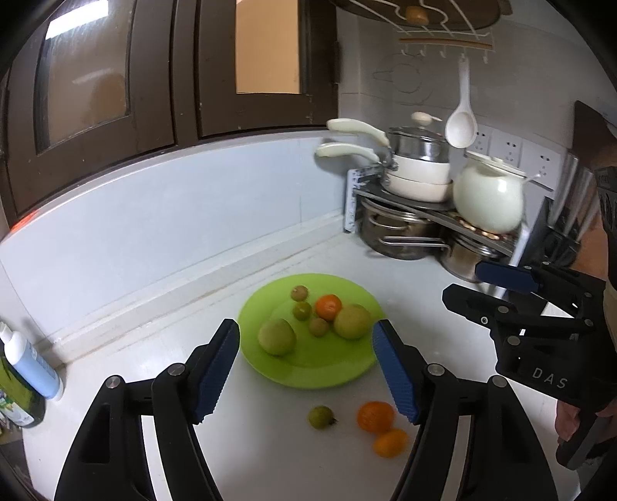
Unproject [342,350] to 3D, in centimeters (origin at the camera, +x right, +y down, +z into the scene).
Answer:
(5.1, 12.4, 31.2)

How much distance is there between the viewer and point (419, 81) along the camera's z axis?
39.1cm

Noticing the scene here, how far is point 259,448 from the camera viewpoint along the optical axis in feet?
0.656

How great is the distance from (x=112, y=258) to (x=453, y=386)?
41.5cm

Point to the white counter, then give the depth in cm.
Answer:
[270, 455], 19.4 cm

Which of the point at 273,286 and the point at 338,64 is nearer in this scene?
the point at 273,286

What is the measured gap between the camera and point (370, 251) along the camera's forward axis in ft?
1.759

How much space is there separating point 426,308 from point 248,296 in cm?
32.2

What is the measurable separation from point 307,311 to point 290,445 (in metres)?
0.199

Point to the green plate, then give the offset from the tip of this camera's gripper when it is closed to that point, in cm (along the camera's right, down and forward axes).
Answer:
(270, 370), offset (-4.4, 10.2, 14.4)

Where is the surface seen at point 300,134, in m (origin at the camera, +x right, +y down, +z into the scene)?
(-0.011, -0.268, 0.450)

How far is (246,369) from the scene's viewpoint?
29.3cm

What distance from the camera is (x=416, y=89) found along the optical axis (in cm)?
40.8

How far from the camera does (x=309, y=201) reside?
0.512 metres

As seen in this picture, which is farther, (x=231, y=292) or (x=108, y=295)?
(x=231, y=292)

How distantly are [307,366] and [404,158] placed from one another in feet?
1.391

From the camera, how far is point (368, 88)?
448mm

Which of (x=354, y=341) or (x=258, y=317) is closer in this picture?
(x=354, y=341)

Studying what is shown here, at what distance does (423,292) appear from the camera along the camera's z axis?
0.414 m
